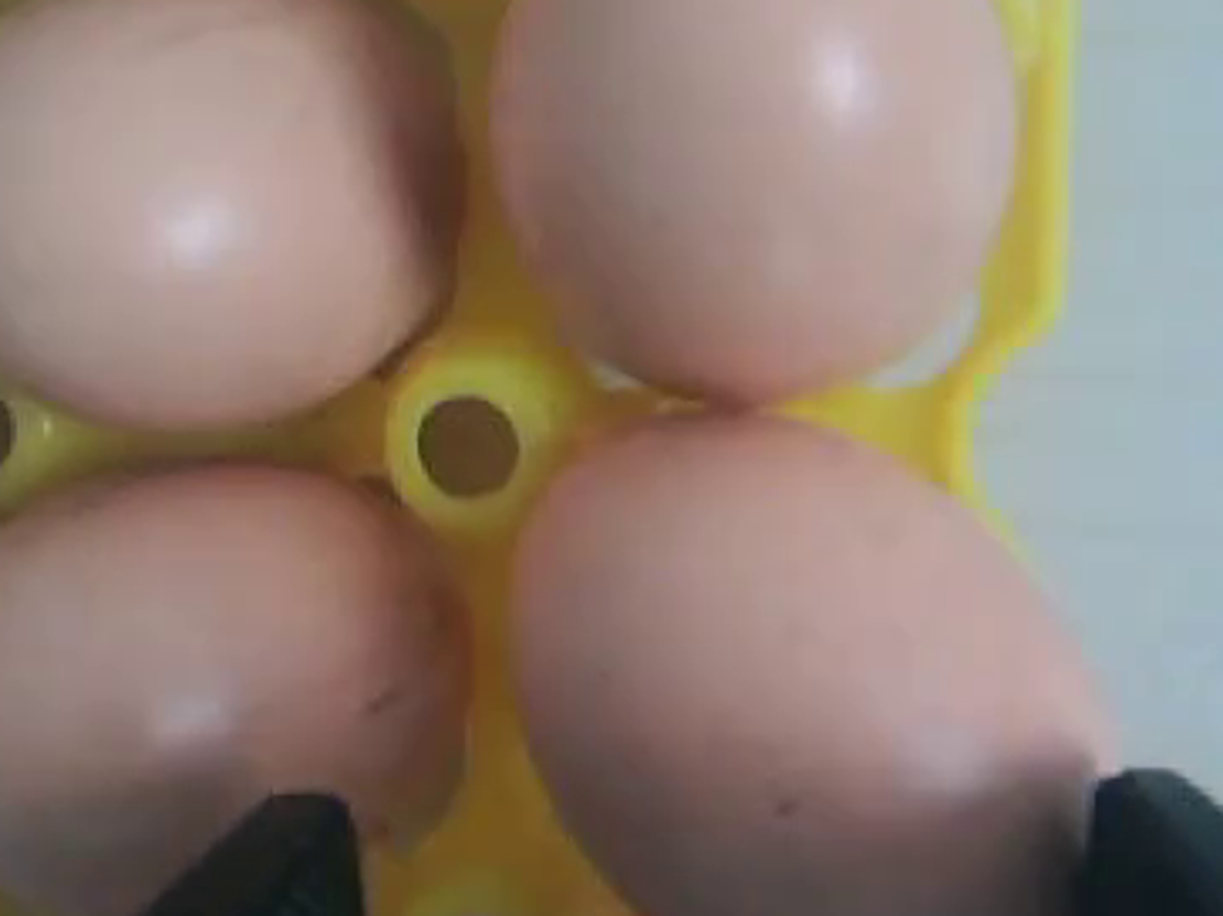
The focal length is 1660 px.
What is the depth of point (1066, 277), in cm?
18.8
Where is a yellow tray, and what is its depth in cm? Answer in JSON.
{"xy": [490, 914], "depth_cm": 15.2}
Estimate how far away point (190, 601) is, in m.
0.140
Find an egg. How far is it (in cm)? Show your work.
Position in the image: (759, 95)
Endpoints: (493, 122), (1015, 122)
Size in the image = 1015 - 493 = 522 px
True size: about 4.1 cm
Depth = focal length * true size / size in the image = 1660 * 4.1 / 522 = 13.0 cm
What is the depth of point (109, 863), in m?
0.139
